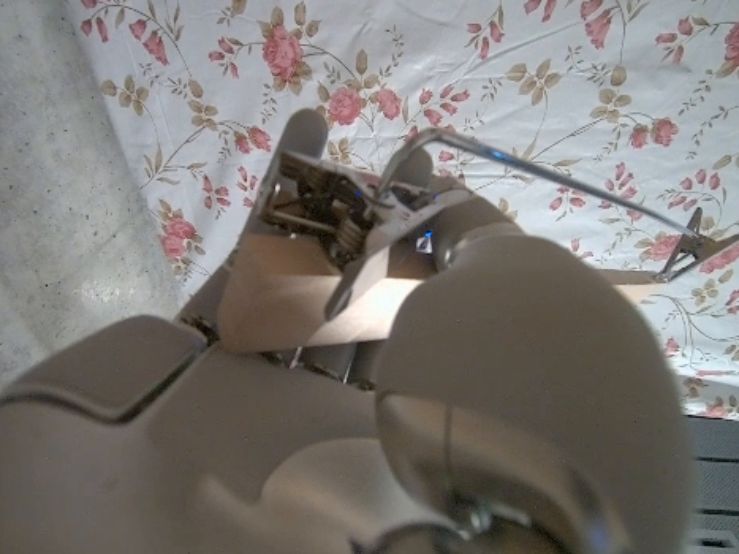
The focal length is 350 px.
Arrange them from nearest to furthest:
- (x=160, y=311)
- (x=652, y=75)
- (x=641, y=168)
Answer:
1. (x=652, y=75)
2. (x=641, y=168)
3. (x=160, y=311)

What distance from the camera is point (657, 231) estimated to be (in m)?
0.64

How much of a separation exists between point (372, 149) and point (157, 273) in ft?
2.15

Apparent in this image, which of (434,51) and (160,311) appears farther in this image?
(160,311)

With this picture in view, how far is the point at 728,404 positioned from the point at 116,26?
133.7cm

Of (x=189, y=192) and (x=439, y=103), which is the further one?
(x=189, y=192)

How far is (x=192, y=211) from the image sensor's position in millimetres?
620

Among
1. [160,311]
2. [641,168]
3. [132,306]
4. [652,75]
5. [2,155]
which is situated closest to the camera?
[2,155]

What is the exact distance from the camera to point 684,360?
0.78 meters

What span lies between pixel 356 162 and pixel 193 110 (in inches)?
10.45

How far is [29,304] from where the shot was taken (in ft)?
1.58

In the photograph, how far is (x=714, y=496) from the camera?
1531 mm

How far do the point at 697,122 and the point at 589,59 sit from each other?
187mm

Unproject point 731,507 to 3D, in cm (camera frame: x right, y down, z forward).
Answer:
(138.7, 82.7, 151.2)

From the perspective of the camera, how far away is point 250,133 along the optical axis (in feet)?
1.80

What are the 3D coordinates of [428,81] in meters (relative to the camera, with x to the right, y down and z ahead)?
(0.079, -0.255, 0.516)

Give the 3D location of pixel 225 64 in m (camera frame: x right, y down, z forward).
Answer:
(-0.210, -0.284, 0.495)

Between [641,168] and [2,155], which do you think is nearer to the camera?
[2,155]

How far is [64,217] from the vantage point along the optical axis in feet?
1.79

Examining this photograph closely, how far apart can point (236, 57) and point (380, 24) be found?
20.5cm

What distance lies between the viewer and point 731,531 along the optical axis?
1450 millimetres

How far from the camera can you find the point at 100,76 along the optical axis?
48.9 centimetres

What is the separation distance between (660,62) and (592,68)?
0.08 meters
